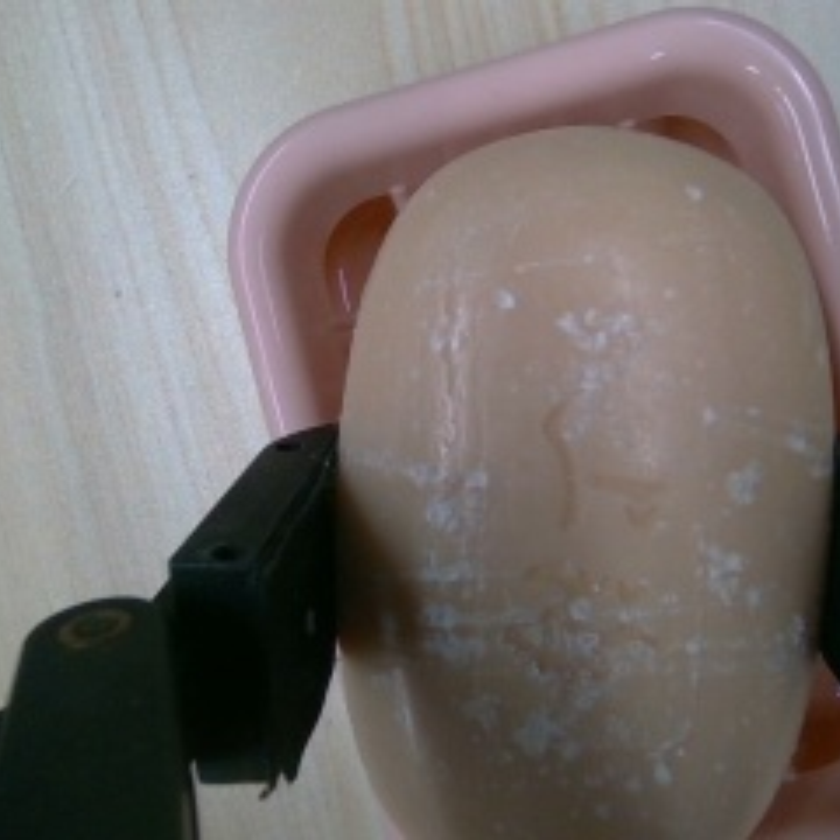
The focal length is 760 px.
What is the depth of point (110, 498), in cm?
14.4
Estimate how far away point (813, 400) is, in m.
0.080
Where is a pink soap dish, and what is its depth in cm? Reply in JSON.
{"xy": [691, 75], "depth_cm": 10.1}
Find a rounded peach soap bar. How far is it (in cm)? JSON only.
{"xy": [586, 467], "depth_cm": 7.2}
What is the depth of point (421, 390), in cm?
7.5
